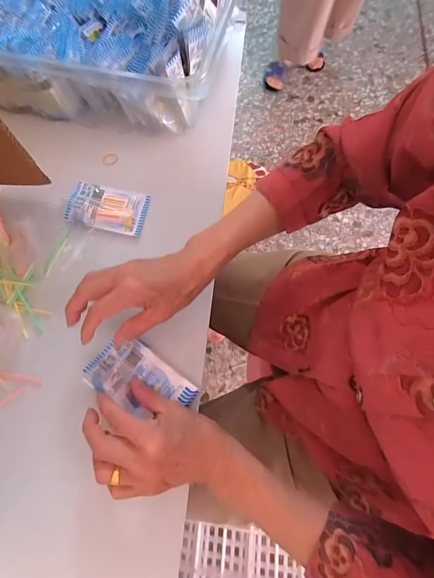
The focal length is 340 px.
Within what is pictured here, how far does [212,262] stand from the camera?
0.343 m

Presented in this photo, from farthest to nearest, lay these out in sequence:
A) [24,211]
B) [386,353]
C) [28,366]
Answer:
[24,211], [28,366], [386,353]

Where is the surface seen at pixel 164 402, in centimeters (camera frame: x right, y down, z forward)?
(-5.5, 11.4, 34.9)

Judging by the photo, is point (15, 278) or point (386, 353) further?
point (15, 278)

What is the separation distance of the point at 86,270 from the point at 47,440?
0.666ft

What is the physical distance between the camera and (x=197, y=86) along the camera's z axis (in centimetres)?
35.2

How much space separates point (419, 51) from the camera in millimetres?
1572

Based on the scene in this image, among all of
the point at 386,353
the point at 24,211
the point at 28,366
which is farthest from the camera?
the point at 24,211

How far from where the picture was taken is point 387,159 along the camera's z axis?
308 mm

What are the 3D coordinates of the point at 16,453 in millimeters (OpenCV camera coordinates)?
(-223, 181, 369)

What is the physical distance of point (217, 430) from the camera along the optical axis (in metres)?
0.340

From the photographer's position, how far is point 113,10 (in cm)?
44.0

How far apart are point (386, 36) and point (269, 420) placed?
75.81 inches

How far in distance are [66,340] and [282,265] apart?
13.51 inches

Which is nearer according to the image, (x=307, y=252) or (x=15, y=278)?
(x=15, y=278)

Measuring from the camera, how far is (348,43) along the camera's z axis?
157.2 cm

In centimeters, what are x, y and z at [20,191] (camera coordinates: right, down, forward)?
(-28.6, -14.2, 45.3)

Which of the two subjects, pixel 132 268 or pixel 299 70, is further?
pixel 299 70

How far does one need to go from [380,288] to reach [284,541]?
9.23 inches

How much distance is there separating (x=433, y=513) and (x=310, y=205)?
268 millimetres

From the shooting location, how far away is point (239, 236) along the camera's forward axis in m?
0.355

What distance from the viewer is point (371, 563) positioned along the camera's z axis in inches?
11.55

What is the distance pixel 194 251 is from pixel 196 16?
319mm
